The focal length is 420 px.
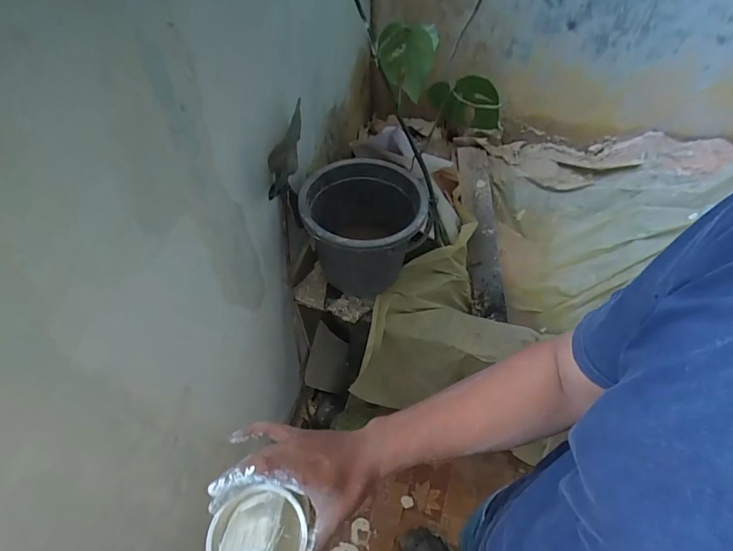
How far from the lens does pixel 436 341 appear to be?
1.073m

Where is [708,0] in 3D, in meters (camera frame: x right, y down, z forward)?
(0.779, -0.626, 0.951)

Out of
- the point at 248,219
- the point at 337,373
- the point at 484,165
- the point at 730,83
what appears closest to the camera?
the point at 248,219

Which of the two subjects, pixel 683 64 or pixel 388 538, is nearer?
pixel 683 64

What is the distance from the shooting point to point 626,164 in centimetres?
123.9

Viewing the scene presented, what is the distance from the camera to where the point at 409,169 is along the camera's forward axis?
107.9 cm

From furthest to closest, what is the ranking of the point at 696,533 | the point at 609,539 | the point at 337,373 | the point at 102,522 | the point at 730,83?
the point at 337,373 → the point at 730,83 → the point at 102,522 → the point at 609,539 → the point at 696,533

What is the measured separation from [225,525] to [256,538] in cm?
4.1

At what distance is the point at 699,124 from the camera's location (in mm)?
1160

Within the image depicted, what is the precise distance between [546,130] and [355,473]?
1304 millimetres

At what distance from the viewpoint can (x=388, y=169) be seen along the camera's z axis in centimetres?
105.5

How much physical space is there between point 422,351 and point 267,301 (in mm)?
418

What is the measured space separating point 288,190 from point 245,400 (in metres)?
0.513

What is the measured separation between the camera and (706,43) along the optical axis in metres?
1.014

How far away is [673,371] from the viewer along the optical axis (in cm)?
21.2

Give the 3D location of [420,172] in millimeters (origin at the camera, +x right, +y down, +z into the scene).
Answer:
(139, -266, 1084)

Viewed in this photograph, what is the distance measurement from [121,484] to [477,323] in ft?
2.793

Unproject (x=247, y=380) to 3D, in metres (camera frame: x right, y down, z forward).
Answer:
(-0.290, 0.256, 1.019)

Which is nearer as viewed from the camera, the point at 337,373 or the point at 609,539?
the point at 609,539

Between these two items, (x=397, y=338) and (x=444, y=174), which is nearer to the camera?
(x=397, y=338)

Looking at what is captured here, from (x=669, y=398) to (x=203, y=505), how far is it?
0.924 metres

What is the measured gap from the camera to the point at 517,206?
4.480 feet

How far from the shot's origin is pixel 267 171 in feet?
2.825
